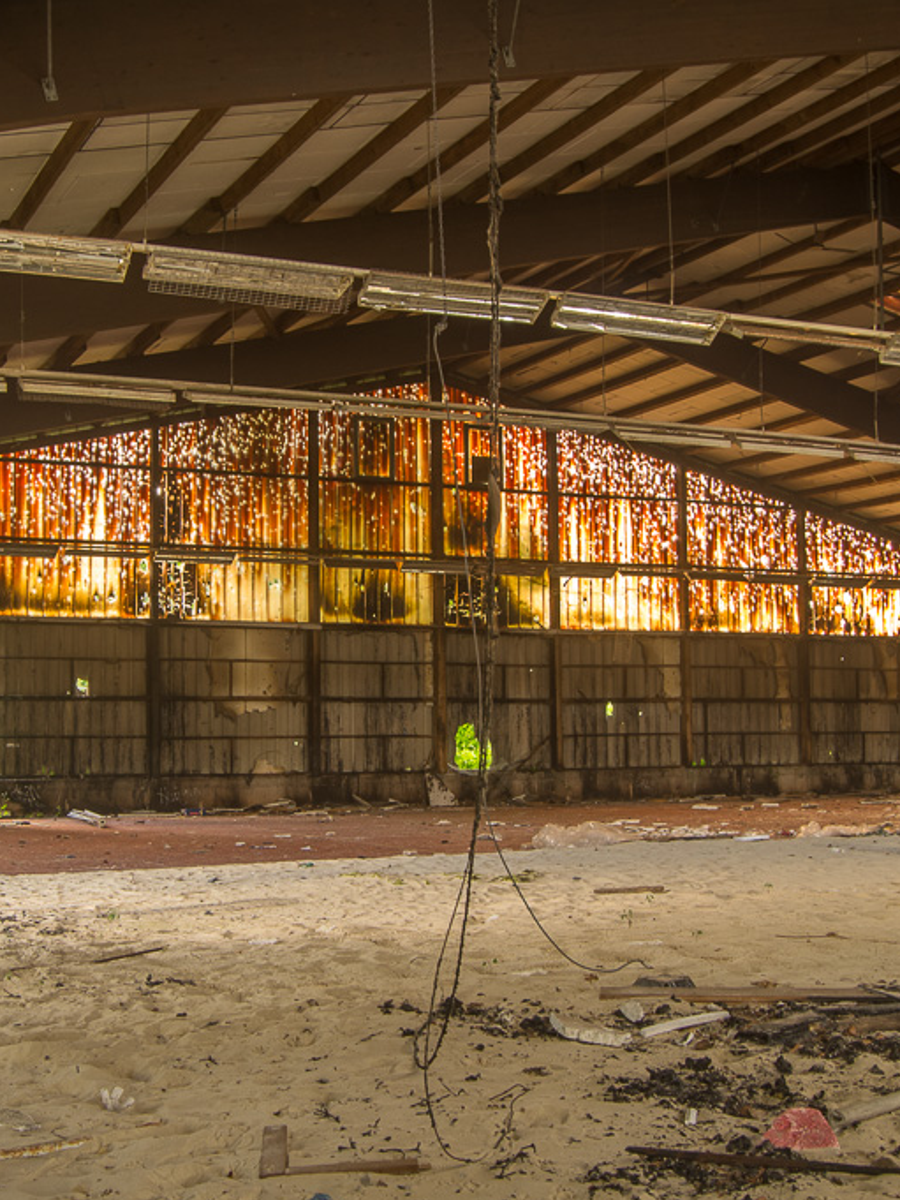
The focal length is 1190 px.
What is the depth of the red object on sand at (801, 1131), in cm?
410.2
